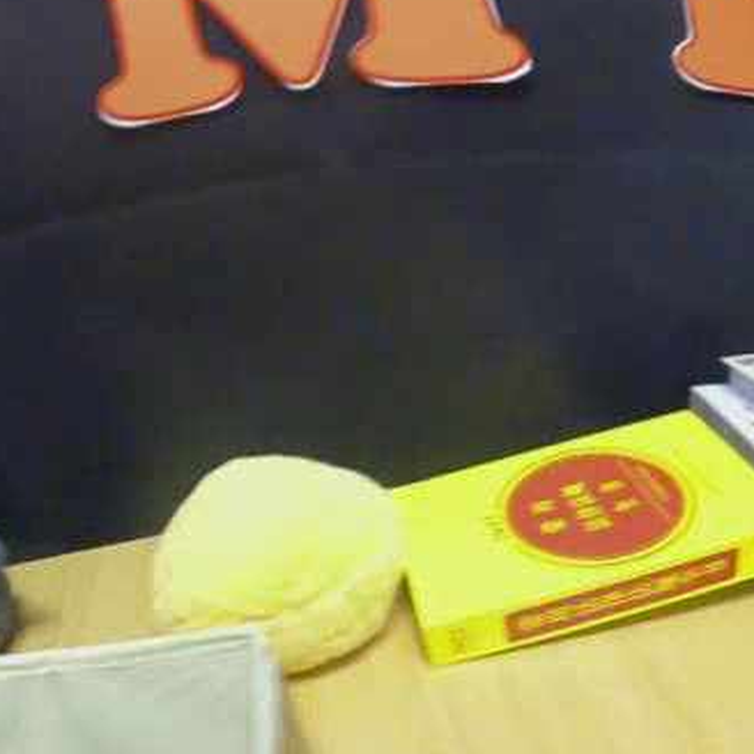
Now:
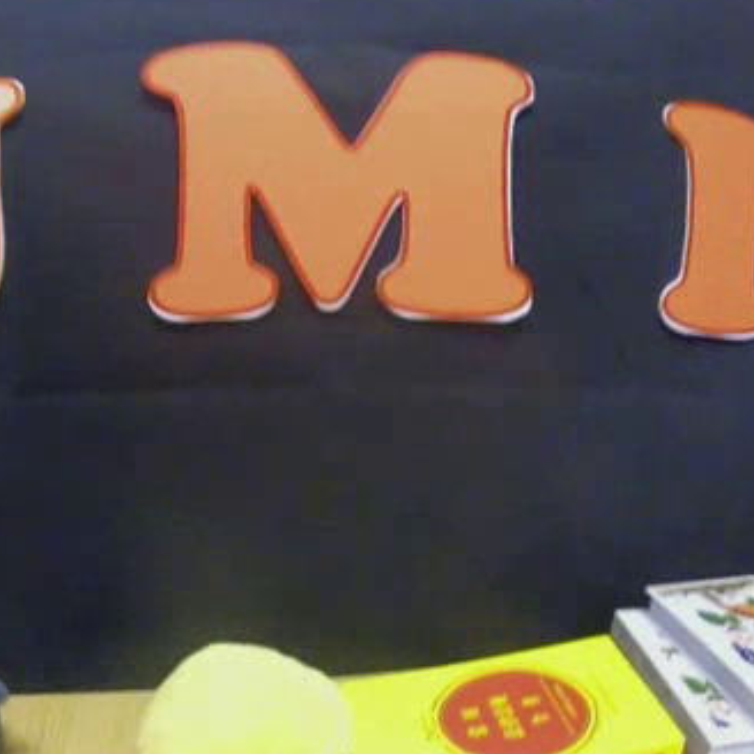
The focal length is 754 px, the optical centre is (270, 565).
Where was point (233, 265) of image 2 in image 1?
[186, 62]
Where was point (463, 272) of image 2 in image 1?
[445, 38]
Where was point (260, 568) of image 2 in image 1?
[282, 373]
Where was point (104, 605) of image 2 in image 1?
[118, 443]
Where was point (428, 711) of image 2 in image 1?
[493, 507]
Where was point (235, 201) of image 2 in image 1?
[174, 2]
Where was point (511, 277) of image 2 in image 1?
[502, 38]
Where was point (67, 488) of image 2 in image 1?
[55, 329]
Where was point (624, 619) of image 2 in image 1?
[703, 394]
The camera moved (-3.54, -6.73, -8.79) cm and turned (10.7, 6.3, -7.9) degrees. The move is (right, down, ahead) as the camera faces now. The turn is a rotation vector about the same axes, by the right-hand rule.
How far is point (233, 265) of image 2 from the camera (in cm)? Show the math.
Same point in image 1: (186, 62)
Lens distortion: too large to triangulate
Depth by eye ≈ 64.2 cm
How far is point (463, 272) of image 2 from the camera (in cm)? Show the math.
Same point in image 1: (445, 38)
Lens distortion: too large to triangulate
Depth by eye ≈ 65.1 cm
